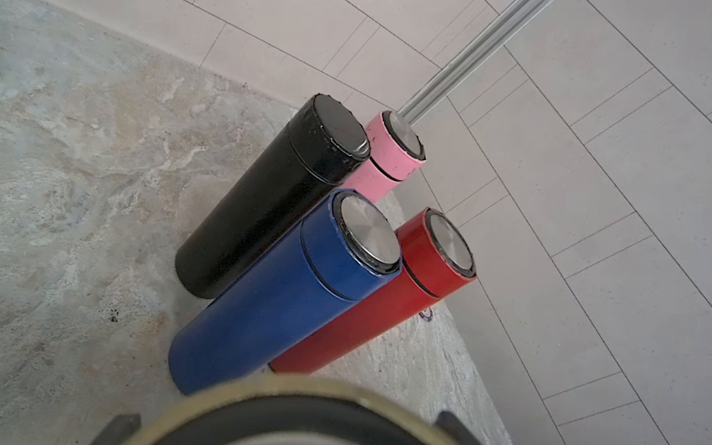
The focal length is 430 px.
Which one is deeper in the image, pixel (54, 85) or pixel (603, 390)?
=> pixel (603, 390)
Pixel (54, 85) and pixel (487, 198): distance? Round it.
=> approx. 71 cm
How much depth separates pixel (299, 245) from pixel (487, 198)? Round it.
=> approx. 56 cm
